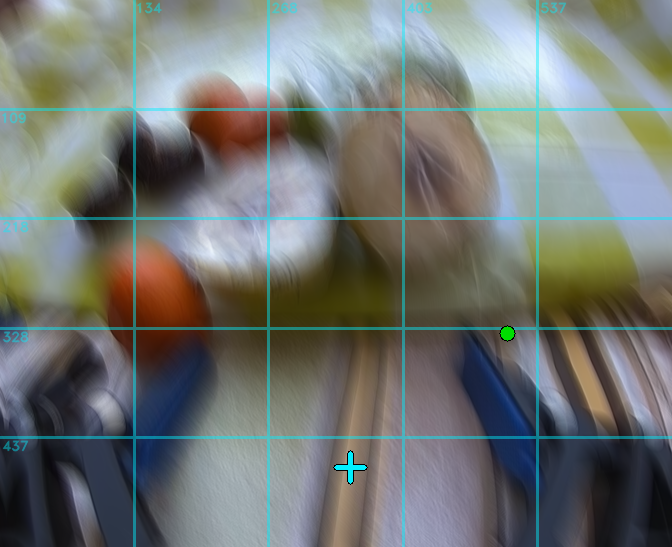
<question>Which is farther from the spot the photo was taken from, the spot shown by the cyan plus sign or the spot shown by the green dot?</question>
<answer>the spot shown by the green dot</answer>
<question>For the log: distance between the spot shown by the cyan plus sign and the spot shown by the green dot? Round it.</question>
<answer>approximately 7 cm</answer>
